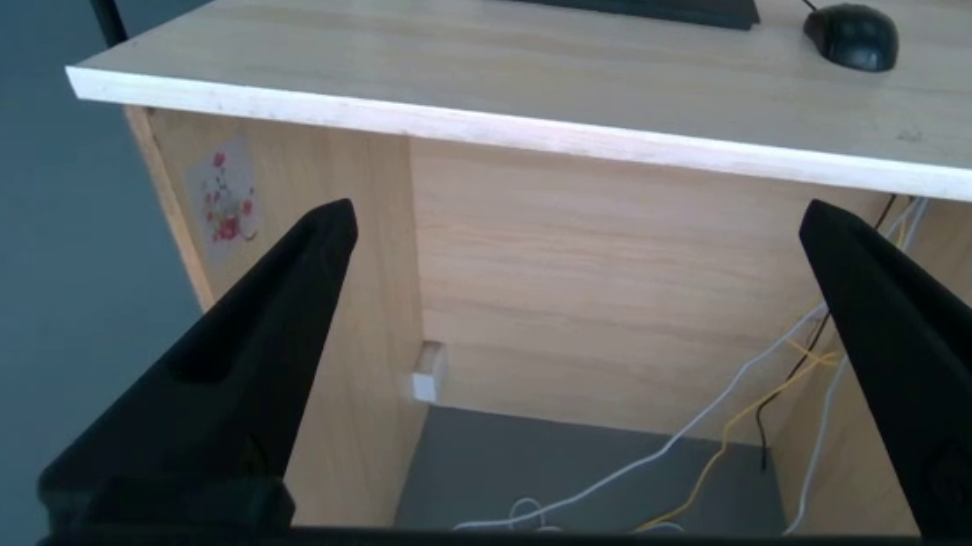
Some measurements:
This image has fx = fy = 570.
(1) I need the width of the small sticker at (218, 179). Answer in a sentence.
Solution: My estimate is 1.9 in.
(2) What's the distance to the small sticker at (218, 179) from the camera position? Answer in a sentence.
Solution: I'd estimate 17.2 in.
